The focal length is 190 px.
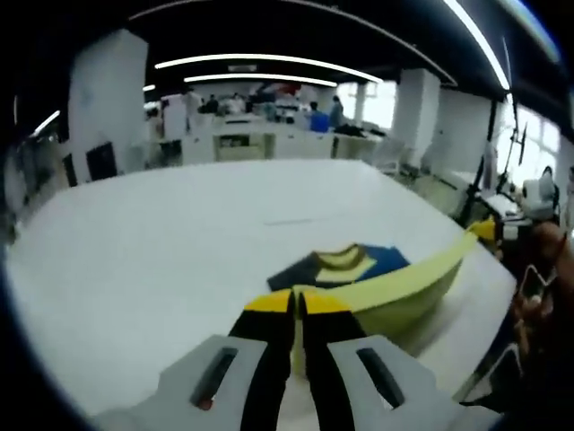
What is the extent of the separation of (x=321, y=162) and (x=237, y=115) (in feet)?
15.970

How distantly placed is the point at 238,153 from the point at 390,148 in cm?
294.0

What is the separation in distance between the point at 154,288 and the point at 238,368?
0.366 metres

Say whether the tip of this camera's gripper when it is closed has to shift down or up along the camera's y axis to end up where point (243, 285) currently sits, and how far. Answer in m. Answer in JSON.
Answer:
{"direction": "down", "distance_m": 0.090}

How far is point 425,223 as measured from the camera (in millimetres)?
576

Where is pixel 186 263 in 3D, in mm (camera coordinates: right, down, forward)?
(-235, 114, 357)

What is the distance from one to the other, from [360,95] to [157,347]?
6.659m

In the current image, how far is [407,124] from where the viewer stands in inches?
139.10

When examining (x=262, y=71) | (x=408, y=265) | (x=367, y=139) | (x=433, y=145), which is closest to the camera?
(x=408, y=265)

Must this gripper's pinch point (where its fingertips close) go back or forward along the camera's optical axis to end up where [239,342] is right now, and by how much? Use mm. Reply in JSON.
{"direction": "back", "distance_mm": 65}

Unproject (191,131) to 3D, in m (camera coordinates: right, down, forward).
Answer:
(-1.177, -0.911, 1.822)

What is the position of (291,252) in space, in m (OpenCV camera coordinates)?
(-0.007, 0.093, 0.423)

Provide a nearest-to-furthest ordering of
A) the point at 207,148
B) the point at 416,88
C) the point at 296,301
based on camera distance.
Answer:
1. the point at 296,301
2. the point at 207,148
3. the point at 416,88

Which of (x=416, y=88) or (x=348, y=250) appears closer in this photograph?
(x=348, y=250)

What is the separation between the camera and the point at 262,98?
5.290m

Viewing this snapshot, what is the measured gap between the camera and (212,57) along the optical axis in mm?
3083

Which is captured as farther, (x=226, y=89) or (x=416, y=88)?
(x=226, y=89)

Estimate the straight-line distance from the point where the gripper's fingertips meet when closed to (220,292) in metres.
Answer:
0.249

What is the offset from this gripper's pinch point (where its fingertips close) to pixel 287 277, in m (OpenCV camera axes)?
(-0.011, 0.078, 0.230)

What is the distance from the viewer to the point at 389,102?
4.113 m

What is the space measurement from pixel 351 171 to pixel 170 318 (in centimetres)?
98.7

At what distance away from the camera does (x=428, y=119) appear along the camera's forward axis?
10.238 ft

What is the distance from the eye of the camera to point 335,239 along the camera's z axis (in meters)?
0.475

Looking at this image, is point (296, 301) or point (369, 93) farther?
point (369, 93)

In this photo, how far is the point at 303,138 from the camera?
227.7 centimetres

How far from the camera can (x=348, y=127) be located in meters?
2.564

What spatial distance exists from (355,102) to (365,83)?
29.71 inches
